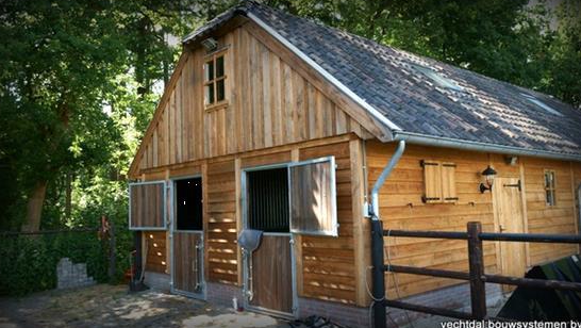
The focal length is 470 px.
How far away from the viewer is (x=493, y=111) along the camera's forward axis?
9.64 m

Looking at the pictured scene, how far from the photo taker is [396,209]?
6.78 meters

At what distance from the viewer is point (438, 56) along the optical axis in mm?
23162

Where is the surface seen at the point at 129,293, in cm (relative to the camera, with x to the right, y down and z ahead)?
(-352, 282, 1028)

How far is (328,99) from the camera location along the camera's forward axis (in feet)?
22.4

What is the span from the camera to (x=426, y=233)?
18.7 ft

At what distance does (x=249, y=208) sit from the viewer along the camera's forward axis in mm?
8328

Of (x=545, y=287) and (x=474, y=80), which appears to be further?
(x=474, y=80)

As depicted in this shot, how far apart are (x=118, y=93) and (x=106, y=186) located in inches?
147

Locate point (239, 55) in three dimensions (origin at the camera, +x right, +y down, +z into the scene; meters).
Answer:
(-0.92, -1.95, 8.54)

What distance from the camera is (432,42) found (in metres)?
22.3

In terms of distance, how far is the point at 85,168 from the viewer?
19.2 metres

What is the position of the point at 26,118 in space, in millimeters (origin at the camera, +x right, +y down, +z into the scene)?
(-8350, -1428, 14820)

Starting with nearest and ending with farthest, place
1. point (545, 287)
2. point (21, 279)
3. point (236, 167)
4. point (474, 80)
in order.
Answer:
point (545, 287), point (236, 167), point (21, 279), point (474, 80)

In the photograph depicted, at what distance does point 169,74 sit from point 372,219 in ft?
61.2

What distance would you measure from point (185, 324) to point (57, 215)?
17.8 metres

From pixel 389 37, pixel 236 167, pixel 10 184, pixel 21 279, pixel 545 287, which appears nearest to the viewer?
pixel 545 287

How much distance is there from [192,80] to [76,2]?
8.24m

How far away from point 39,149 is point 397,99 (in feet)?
44.5

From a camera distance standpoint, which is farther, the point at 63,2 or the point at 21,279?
the point at 63,2

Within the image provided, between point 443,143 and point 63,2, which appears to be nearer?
point 443,143

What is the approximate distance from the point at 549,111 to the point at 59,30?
14.6 metres

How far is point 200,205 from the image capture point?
37.3 feet
